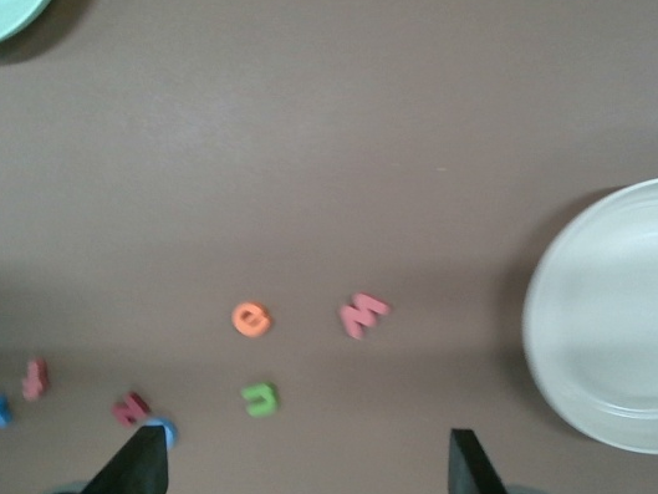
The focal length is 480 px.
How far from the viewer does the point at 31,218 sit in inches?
15.31

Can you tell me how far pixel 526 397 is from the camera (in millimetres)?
361

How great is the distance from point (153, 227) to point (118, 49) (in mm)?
133

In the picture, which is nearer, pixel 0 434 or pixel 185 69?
pixel 185 69

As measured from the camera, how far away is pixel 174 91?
36.3cm

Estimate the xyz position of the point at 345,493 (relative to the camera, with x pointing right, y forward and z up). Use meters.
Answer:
(0.013, 0.389, -0.204)

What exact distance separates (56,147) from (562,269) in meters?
0.391

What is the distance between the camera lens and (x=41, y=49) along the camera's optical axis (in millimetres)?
371

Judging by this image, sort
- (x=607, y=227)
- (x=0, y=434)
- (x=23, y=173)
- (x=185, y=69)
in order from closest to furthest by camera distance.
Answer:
(x=607, y=227) < (x=185, y=69) < (x=23, y=173) < (x=0, y=434)

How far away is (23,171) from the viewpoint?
0.385m

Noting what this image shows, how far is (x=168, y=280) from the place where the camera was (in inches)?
15.08

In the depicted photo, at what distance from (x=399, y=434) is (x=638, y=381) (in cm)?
18.4

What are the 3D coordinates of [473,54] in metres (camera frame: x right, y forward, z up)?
(0.101, 0.336, 0.134)

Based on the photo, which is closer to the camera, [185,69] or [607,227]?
[607,227]

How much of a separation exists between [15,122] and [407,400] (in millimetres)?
373

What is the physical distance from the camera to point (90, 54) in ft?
1.204

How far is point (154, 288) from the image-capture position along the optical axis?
0.385m

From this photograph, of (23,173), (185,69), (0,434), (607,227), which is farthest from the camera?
(0,434)

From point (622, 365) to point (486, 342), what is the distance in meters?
0.100

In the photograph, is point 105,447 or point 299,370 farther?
point 105,447

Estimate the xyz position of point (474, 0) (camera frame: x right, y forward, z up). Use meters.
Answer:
(0.100, 0.332, 0.169)

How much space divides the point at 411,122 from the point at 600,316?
0.650 feet

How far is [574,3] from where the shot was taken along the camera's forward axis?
1.065 feet
